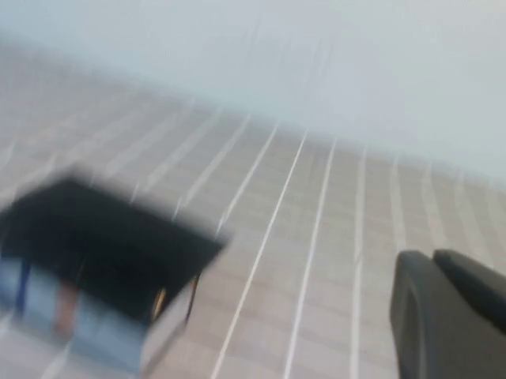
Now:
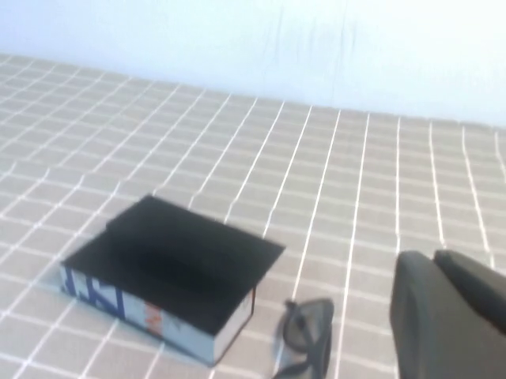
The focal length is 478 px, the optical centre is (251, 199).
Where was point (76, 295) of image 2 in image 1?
out of view
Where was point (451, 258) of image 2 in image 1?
on the gripper
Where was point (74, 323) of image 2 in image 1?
out of view
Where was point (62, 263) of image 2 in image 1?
out of view
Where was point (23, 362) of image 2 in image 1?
out of view
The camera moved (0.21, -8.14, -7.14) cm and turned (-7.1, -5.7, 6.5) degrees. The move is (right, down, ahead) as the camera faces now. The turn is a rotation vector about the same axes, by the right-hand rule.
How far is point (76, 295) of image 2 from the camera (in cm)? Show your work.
Match in image 1: out of view, so can't triangulate
Estimated depth ≈ 44.8 cm
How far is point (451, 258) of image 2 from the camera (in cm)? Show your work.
Match in image 1: it moves with the camera, so can't triangulate
Estimated depth ≈ 11.2 cm
